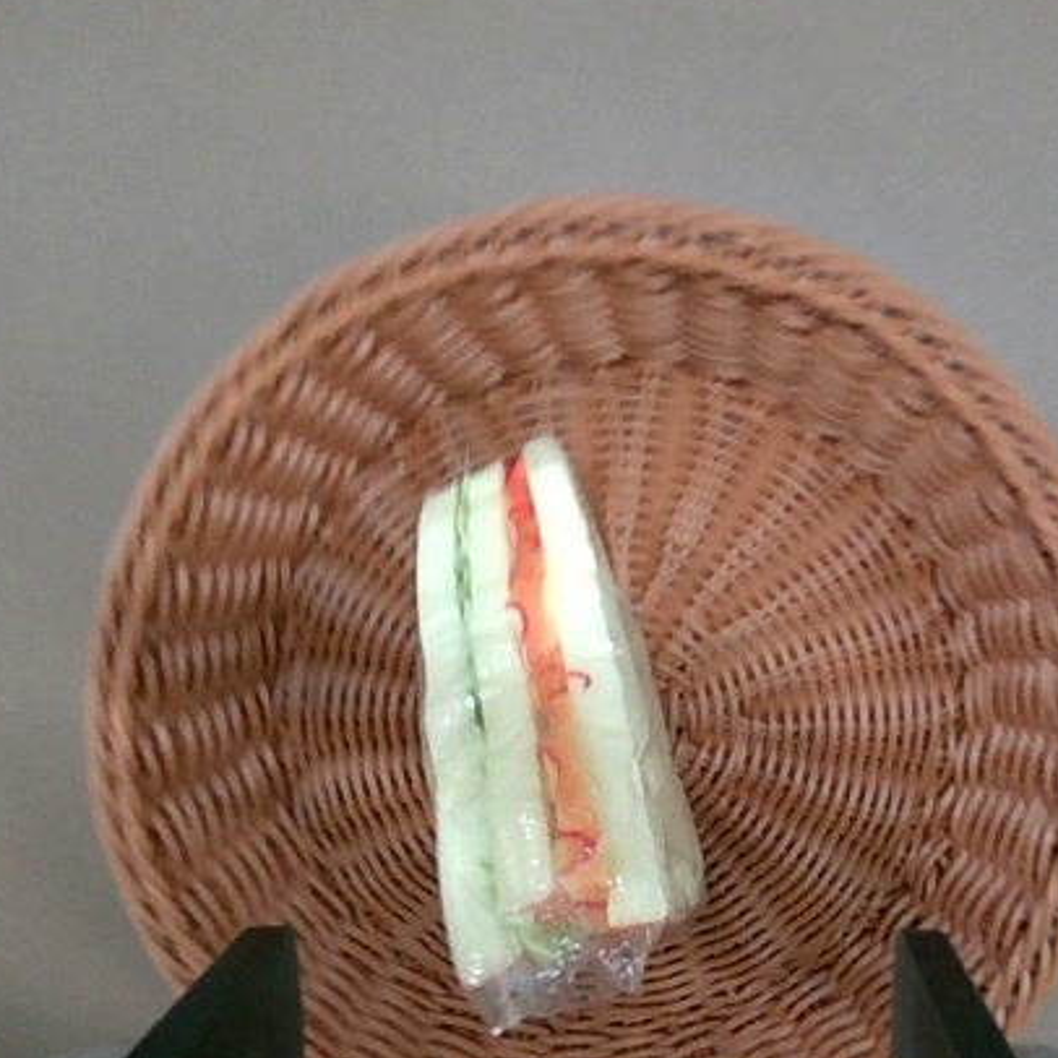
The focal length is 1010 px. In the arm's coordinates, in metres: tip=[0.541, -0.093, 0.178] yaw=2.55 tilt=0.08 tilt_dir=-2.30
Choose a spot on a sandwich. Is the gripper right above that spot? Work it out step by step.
Sandwich: pixel (543, 728)
Where the gripper would land: (621, 830)
Offset right in the picture ≈ -0.018 m
Offset up in the picture ≈ 0.020 m
Picture right, in the arm's axes = (cos(yaw), sin(yaw)) = (cos(2.55), sin(2.55)) = (-0.830, 0.558)
Picture up, in the arm's axes = (-sin(yaw), cos(yaw)) = (-0.558, -0.830)
Move = offset right × picture right + offset up × picture up = -0.018 × (-0.830, 0.558) + 0.020 × (-0.558, -0.830) = (0.004, -0.027) m
Target = tip + move = (0.541, -0.093) + (0.004, -0.027) = (0.545, -0.120) m
Distance to move = √(0.004² + (-0.027)²) = 0.027 m
Lined up (within 0.02 m)? 0.027 ≥ 0.02, so no
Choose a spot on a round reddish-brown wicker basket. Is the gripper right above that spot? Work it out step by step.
Round reddish-brown wicker basket: pixel (934, 611)
Where the gripper would land: (621, 830)
Offset right in the picture ≈ 0.095 m
Offset up in the picture ≈ 0.041 m
Picture right, in the arm's axes = (cos(yaw), sin(yaw)) = (cos(2.55), sin(2.55)) = (-0.830, 0.558)
Picture up, in the arm's axes = (-sin(yaw), cos(yaw)) = (-0.558, -0.830)
Move = offset right × picture right + offset up × picture up = 0.095 × (-0.830, 0.558) + 0.041 × (-0.558, -0.830) = (-0.102, 0.019) m
Target = tip + move = (0.541, -0.093) + (-0.102, 0.019) = (0.439, -0.074) m
Distance to move = √((-0.102)² + 0.019²) = 0.104 m
Lined up (within 0.02 m)? 0.104 ≥ 0.02, so no
